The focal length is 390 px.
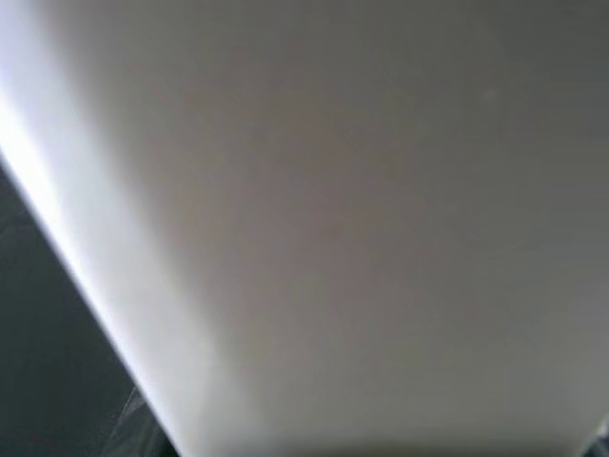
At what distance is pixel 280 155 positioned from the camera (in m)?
0.05

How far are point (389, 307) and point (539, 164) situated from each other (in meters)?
0.03

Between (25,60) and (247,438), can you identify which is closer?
(25,60)

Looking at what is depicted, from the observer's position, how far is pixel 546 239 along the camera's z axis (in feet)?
0.18

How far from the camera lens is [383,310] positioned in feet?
0.20

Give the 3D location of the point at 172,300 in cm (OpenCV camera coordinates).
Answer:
(-2.3, 1.2, 6.5)

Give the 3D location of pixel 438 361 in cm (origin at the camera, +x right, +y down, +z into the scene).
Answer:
(2.2, 2.3, 6.6)

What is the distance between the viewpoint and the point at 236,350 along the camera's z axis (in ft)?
0.22

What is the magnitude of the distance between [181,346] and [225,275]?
1.9 cm

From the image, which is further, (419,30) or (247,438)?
(247,438)

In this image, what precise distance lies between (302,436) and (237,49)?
68 mm

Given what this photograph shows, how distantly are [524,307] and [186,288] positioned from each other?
54 mm

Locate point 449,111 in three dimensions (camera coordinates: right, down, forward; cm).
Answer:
(1.8, -1.5, 4.9)

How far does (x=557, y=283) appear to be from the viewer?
0.187 ft

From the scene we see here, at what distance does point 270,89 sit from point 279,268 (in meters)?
0.03

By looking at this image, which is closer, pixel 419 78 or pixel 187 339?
pixel 419 78

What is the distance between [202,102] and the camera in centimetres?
5.1

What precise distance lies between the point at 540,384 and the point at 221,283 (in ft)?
0.19

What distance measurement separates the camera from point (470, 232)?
57mm

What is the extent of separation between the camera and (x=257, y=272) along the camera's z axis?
0.195ft

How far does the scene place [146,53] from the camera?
0.05m
